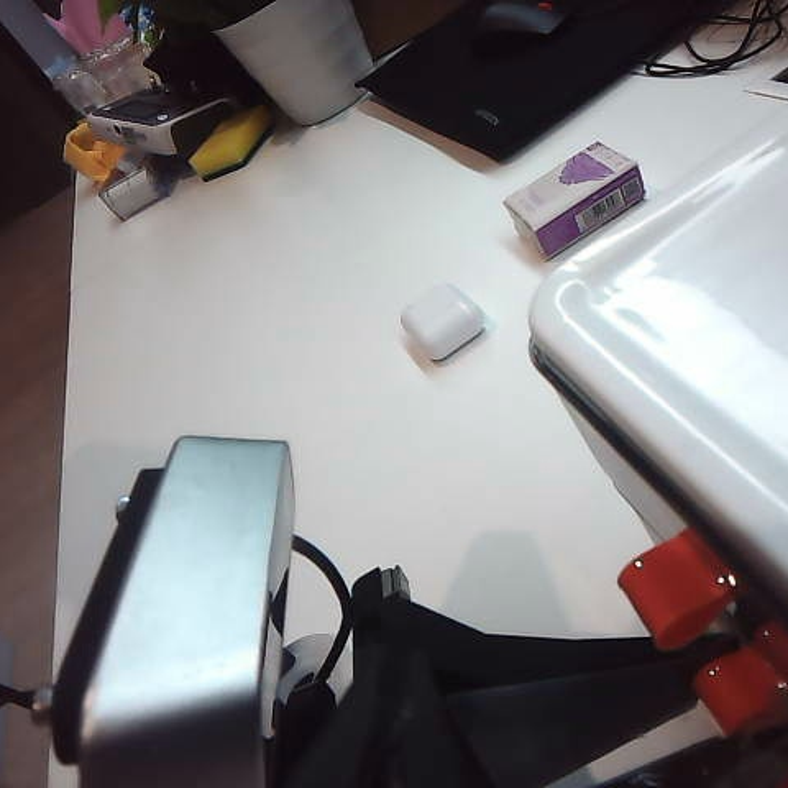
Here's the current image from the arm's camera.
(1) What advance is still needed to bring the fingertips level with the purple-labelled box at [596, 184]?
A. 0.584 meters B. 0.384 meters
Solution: B
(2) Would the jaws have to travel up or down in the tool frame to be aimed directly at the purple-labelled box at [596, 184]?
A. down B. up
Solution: A
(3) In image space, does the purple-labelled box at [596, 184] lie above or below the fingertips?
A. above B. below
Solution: A
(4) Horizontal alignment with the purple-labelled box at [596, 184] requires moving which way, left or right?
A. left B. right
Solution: B
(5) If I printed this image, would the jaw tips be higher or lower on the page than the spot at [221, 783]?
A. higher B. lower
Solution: A
